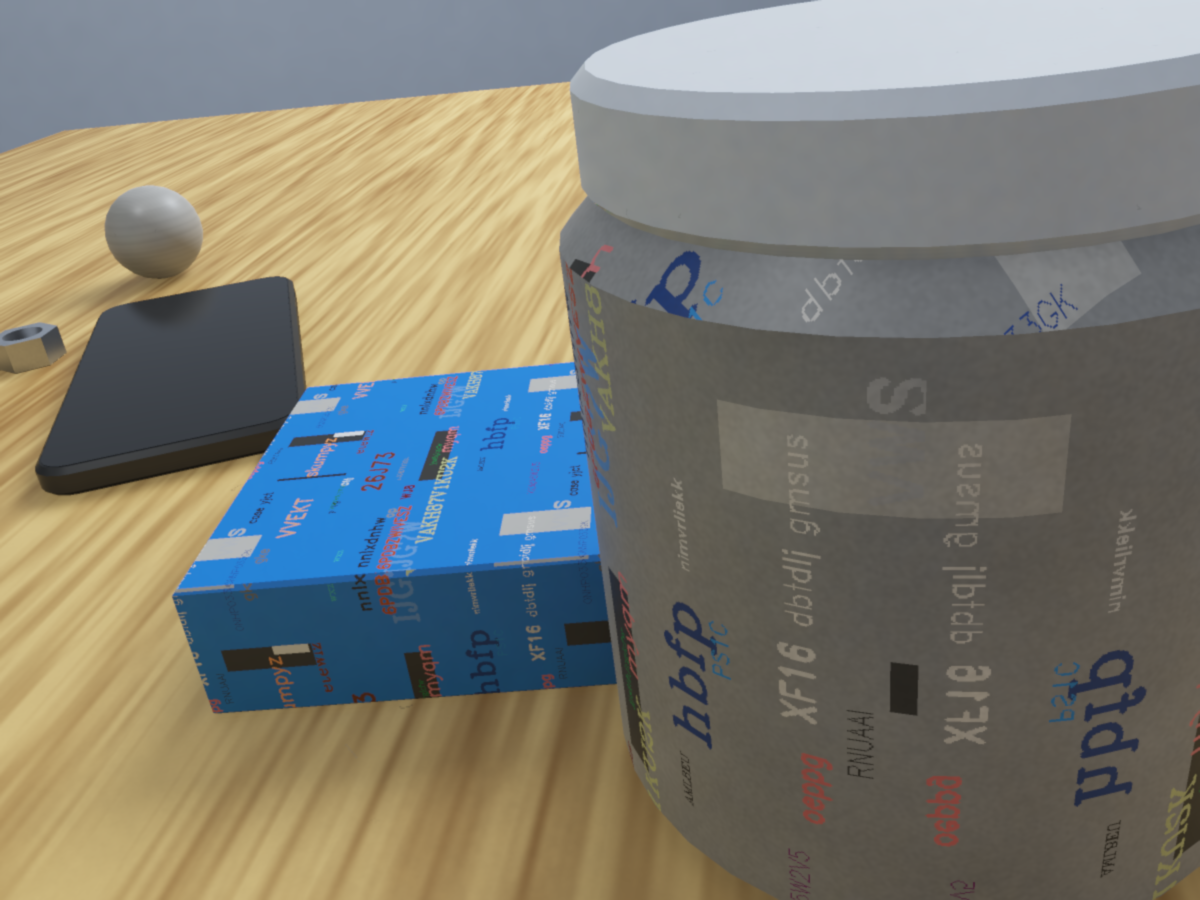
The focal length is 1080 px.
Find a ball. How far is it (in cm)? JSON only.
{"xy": [153, 232], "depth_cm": 42.2}
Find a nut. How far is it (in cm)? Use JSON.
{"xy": [30, 347], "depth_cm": 35.9}
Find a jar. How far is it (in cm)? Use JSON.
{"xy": [902, 438], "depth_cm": 9.8}
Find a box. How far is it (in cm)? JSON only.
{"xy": [407, 549], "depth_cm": 18.0}
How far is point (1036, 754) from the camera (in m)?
0.113
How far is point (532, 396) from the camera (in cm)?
23.0
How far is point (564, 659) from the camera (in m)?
0.181
